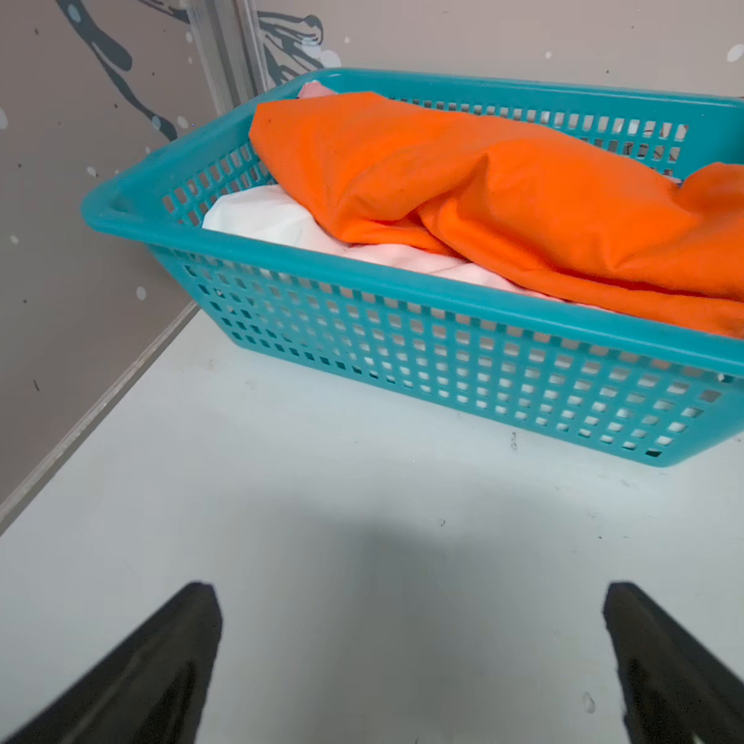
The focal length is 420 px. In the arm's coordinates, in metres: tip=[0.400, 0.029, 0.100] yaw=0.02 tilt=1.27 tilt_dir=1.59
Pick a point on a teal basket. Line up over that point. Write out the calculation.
Teal basket: at (470, 360)
Where the gripper would land: (418, 689)
Gap right in the picture ≈ 0.025 m
Gap up in the picture ≈ 0.108 m
Picture right, in the arm's axes = (cos(yaw), sin(yaw)) = (cos(0.02), sin(0.02)) = (1.000, 0.020)
Picture up, in the arm's axes = (-sin(yaw), cos(yaw)) = (-0.020, 1.000)
Move = gap right × picture right + gap up × picture up = 0.025 × (1.000, 0.020) + 0.108 × (-0.020, 1.000) = (0.023, 0.108) m
Target = tip + move = (0.400, 0.029) + (0.023, 0.108) = (0.423, 0.137) m
Length of the move = √(0.023² + 0.108²) = 0.110 m
Lined up before the move (within 0.02 m)? 0.110 ≥ 0.02, so no
